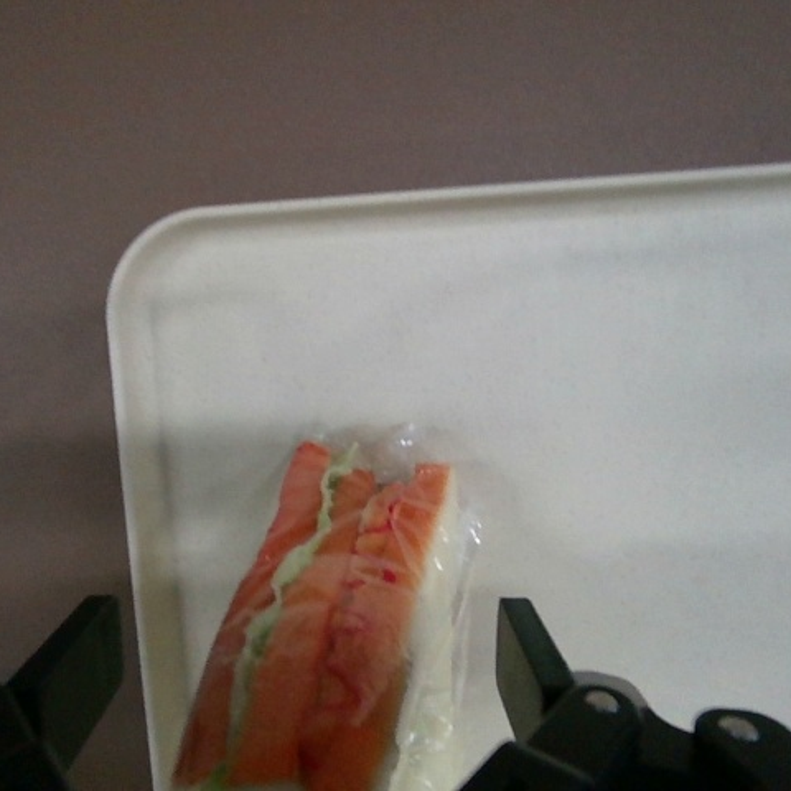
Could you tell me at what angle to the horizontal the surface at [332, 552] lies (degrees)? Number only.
69

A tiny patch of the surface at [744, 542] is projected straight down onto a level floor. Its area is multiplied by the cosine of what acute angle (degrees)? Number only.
0

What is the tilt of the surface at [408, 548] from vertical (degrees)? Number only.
26

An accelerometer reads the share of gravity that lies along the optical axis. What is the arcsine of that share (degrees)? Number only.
87

